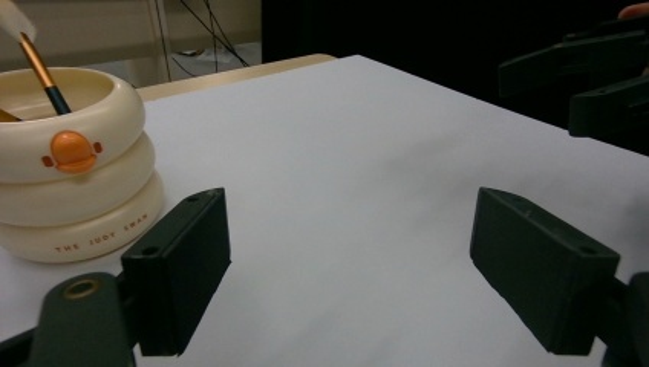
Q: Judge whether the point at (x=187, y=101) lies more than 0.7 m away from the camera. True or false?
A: False.
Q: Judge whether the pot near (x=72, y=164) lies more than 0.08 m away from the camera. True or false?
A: True.
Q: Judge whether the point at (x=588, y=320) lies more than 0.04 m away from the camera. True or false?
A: True.
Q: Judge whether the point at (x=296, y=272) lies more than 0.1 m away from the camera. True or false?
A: True.
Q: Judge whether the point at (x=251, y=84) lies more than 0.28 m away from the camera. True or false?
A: True.
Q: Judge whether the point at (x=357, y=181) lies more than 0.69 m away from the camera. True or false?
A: False.
